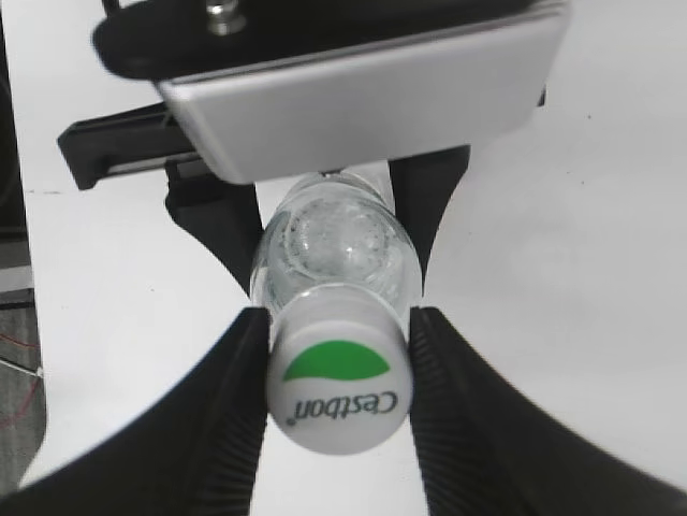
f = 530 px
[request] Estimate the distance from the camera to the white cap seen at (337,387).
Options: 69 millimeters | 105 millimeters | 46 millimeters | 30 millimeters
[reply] 105 millimeters
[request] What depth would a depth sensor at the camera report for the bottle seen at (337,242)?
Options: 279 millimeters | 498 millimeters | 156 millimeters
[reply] 156 millimeters
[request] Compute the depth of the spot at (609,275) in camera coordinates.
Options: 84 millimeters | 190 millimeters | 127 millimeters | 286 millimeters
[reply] 286 millimeters
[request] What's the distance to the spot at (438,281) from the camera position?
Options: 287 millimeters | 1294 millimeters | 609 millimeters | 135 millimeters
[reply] 287 millimeters
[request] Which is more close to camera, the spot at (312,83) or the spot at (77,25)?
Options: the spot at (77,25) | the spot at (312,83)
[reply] the spot at (312,83)
